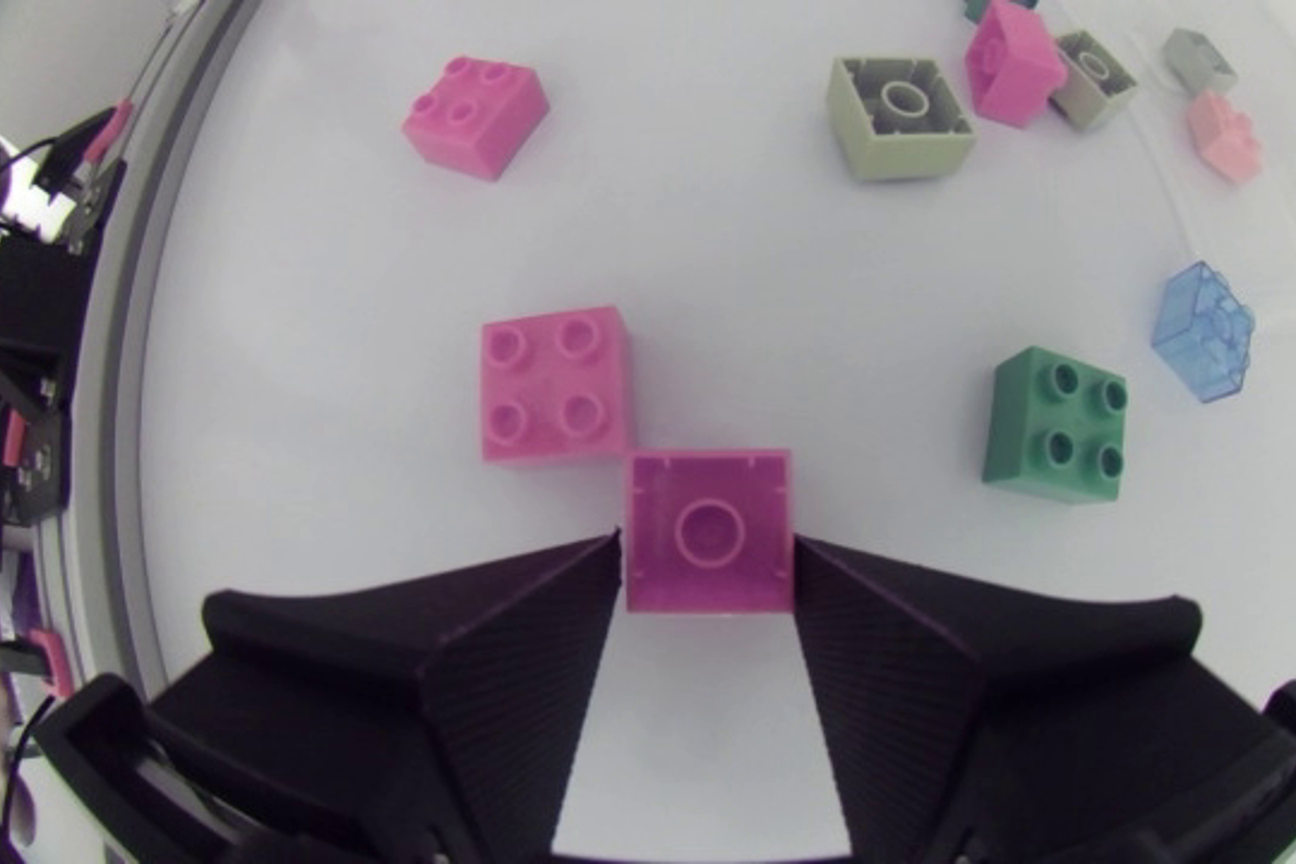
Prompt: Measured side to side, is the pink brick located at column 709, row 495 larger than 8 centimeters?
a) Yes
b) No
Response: b

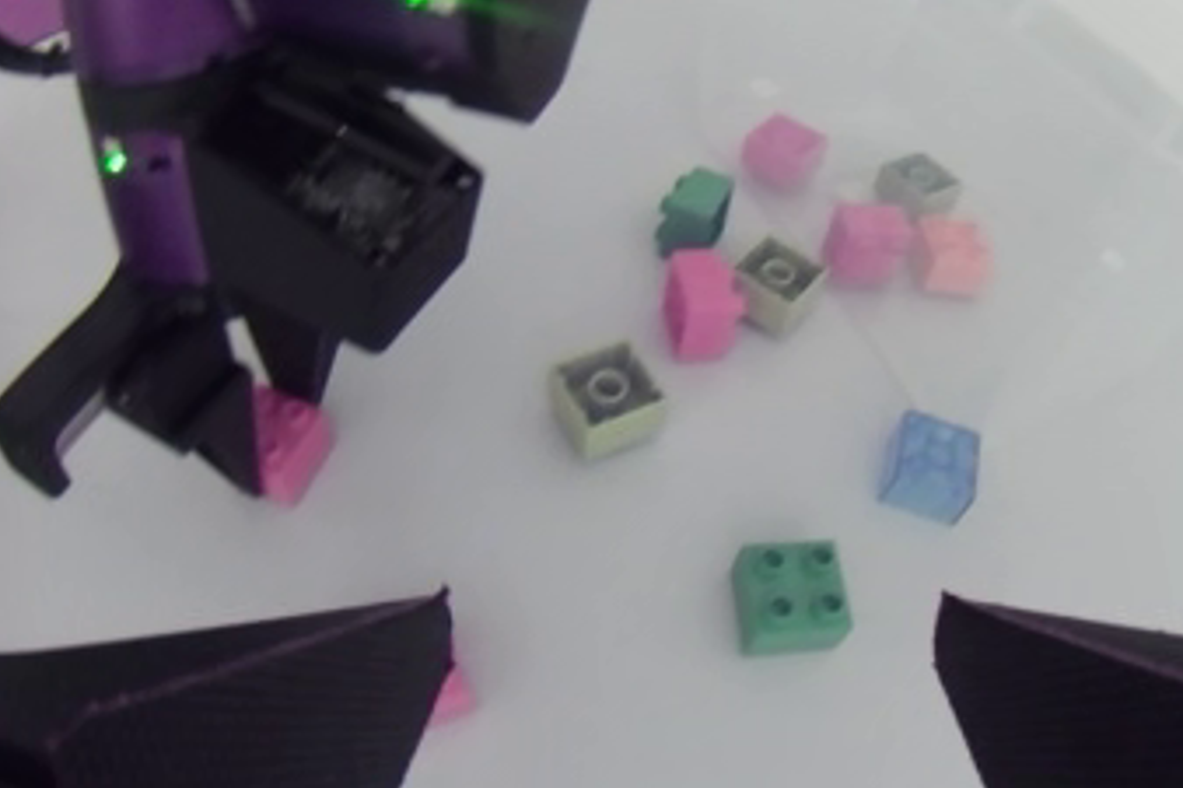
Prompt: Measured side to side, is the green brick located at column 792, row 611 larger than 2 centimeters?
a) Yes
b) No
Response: a

